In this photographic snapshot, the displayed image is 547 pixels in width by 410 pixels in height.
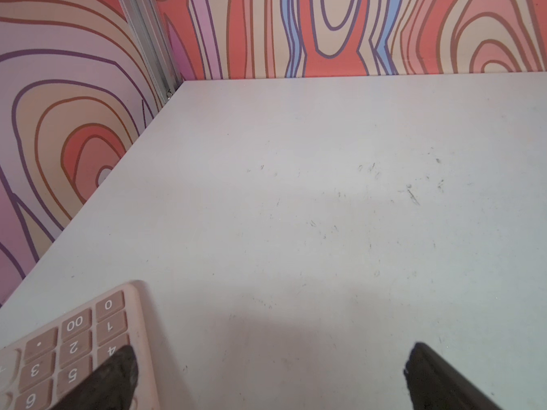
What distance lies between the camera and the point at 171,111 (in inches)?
14.82

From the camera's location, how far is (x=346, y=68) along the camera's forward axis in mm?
407

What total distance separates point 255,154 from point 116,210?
148 millimetres

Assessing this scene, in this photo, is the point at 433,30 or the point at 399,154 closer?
the point at 399,154

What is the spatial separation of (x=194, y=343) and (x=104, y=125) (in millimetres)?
320

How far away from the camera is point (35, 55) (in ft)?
0.915

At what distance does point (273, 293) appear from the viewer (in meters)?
0.188

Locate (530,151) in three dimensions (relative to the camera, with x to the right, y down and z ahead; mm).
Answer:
(230, -44, 246)

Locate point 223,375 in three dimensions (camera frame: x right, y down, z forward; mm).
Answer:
(-30, 94, 159)

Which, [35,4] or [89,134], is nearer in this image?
[35,4]

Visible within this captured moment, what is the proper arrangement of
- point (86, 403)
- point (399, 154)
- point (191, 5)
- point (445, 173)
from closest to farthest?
point (86, 403) → point (445, 173) → point (399, 154) → point (191, 5)

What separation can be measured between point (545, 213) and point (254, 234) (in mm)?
219

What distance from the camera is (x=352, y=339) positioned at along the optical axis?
163mm

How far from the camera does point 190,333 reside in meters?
0.177

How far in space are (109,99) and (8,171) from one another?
15.6cm

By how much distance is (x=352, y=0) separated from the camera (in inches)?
13.92

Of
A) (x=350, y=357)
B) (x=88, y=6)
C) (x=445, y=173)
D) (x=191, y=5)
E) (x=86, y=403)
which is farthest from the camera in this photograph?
(x=191, y=5)

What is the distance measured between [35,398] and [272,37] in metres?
0.434

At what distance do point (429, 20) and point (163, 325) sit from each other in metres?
0.437

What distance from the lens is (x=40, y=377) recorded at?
151 millimetres

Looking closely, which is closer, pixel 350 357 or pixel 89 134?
pixel 350 357

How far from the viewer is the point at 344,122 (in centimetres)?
31.1

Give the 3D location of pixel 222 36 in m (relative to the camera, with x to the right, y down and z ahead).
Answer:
(-0.077, -0.238, 0.412)
